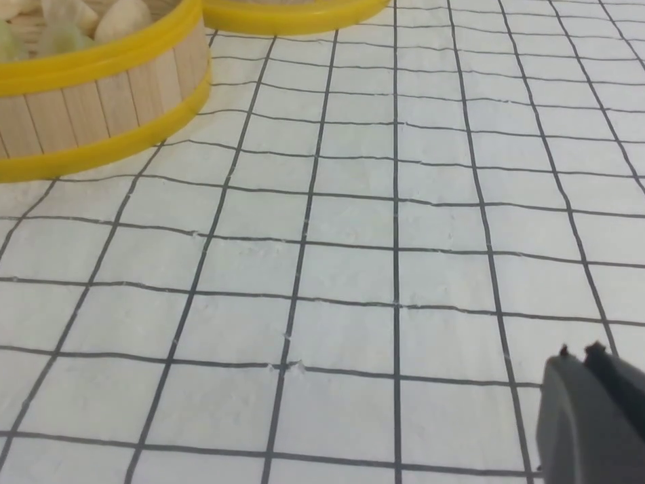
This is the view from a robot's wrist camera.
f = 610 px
point (225, 428) observed depth = 23.8 cm
foreground pick, point (393, 335) vs point (255, 244) = Point (393, 335)
nearest to cam (point (515, 417)|point (3, 34)) = Point (515, 417)
point (572, 209) depth = 34.0 cm
